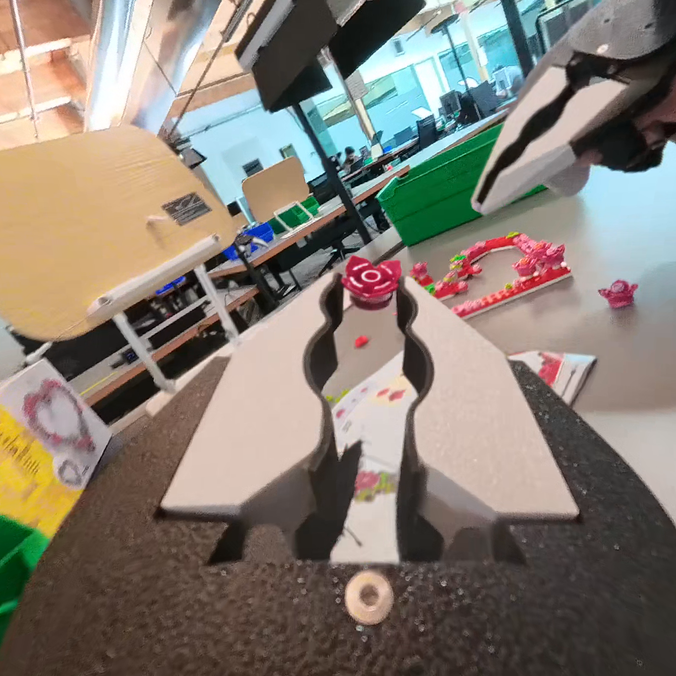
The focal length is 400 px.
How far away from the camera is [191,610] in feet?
0.168

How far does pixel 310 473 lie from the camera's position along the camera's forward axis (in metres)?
0.071

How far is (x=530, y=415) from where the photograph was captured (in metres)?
0.078

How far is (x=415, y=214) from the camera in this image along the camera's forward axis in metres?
0.652

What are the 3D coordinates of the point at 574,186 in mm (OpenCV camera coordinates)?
(167, -107, 264)

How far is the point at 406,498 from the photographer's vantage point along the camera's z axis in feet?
0.702

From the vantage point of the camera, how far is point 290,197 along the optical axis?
2.108 meters

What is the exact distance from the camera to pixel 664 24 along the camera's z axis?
200 millimetres

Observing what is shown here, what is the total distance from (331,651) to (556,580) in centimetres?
3.2

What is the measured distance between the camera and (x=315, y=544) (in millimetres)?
218

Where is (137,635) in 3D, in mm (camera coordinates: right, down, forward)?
(-23, 34, 50)

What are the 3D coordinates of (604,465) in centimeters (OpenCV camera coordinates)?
(4.8, 2.2, 6.9)

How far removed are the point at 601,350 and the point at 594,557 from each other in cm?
23.3

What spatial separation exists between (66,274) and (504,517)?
1.834 ft

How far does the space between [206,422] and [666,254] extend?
0.366 meters

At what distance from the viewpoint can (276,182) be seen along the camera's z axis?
6.690 ft
